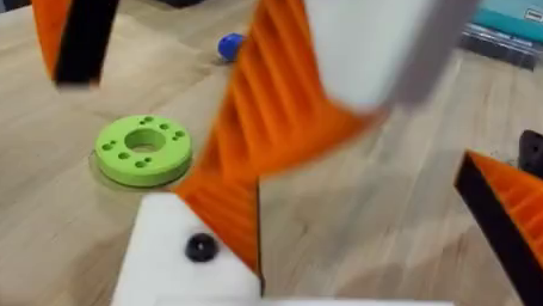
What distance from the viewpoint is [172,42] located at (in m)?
0.612

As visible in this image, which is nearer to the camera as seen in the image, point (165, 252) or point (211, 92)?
point (165, 252)

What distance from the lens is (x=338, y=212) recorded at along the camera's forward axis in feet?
1.315

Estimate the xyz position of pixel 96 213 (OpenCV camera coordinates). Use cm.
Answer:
(-14.4, 4.9, 35.3)

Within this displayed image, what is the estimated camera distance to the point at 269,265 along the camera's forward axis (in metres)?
0.342

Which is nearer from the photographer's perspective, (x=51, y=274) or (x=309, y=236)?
(x=51, y=274)

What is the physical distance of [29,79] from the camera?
1.587ft

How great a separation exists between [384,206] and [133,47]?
392mm

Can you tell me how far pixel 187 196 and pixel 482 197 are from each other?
0.378 feet

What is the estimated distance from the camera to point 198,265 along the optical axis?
123 millimetres

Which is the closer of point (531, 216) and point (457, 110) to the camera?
point (531, 216)

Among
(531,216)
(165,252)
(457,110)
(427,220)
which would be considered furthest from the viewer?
(457,110)

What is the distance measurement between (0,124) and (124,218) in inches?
6.95

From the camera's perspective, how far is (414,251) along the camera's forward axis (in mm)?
378

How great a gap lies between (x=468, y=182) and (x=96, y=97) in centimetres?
41.3

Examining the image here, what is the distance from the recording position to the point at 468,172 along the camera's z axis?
0.589 ft

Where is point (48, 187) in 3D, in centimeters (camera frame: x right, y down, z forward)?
(-19.0, 2.9, 36.6)

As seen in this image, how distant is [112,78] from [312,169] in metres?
0.264

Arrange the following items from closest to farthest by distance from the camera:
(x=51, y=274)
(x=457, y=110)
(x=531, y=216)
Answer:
(x=531, y=216) → (x=51, y=274) → (x=457, y=110)

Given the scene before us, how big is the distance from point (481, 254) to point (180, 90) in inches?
14.14

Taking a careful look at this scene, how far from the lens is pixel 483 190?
0.572 ft

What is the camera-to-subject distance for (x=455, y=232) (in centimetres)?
40.4

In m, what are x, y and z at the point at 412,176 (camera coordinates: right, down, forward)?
(0.147, 0.024, 0.460)
